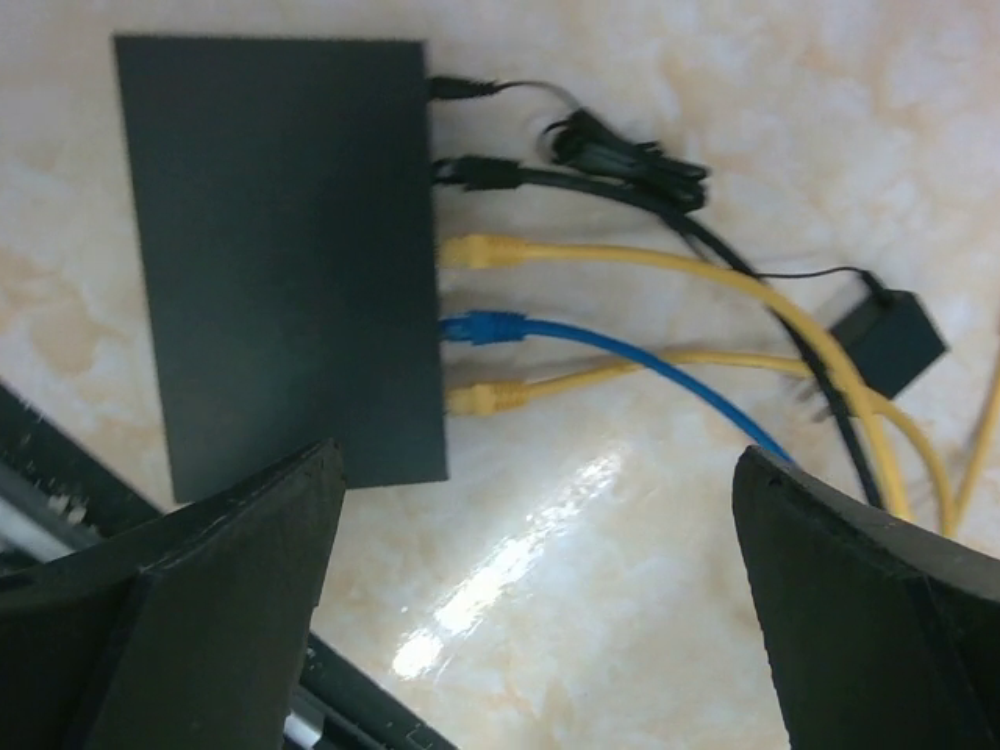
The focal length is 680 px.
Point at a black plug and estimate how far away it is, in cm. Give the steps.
Pixel: (891, 339)
Edges: (859, 304), (920, 373)
Size in the image = sqrt((920 - 859)**2 + (373 - 304)**2) = 92 px
True size ~ 3.9 cm
Depth = focal length * true size / size in the image = 680 * 3.9 / 92 = 28.8 cm
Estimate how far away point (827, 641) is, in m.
0.099
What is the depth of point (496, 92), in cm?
24.8
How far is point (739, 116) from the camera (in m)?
0.280
